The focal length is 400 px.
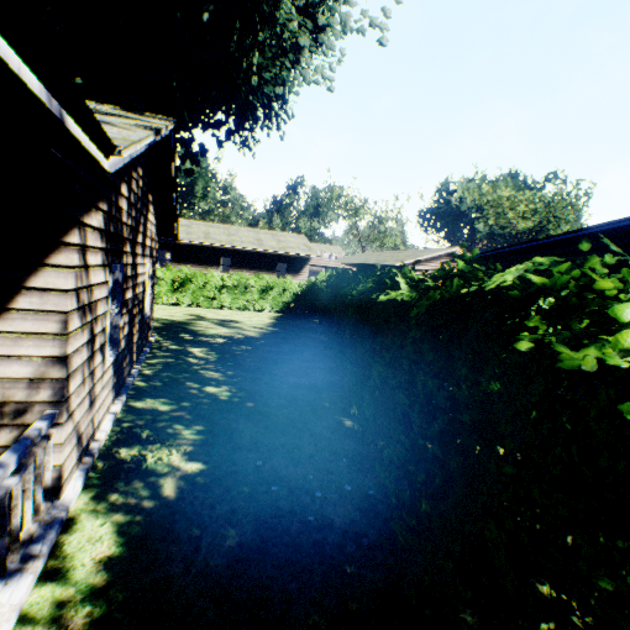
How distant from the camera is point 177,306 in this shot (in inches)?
956

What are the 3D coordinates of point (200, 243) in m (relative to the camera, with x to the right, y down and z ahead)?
(-9.85, -6.11, 33.99)

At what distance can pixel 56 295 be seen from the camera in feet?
13.1

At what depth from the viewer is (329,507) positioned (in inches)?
194

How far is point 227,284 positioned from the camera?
24734 mm

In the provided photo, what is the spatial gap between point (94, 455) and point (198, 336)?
1023 cm

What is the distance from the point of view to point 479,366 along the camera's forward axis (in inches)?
111

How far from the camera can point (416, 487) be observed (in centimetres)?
388

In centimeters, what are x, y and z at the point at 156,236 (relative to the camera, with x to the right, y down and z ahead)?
(-504, -249, 1256)

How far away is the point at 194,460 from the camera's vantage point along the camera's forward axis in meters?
5.78

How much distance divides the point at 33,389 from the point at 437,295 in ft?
13.5

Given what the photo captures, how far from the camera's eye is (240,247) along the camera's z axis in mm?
33789

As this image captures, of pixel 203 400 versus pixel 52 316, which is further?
pixel 203 400

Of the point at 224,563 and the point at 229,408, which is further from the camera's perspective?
the point at 229,408

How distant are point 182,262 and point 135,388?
88.2 ft

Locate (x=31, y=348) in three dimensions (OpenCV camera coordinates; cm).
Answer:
(-284, 34, 400)

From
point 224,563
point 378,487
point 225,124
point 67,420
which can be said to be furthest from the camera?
point 225,124

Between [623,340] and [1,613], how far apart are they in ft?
13.7

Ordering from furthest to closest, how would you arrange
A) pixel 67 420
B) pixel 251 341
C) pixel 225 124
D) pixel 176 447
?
pixel 225 124 > pixel 251 341 > pixel 176 447 > pixel 67 420

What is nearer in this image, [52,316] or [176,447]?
[52,316]

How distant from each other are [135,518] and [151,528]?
0.27 metres

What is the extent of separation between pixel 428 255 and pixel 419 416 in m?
35.1

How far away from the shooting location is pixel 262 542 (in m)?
4.17
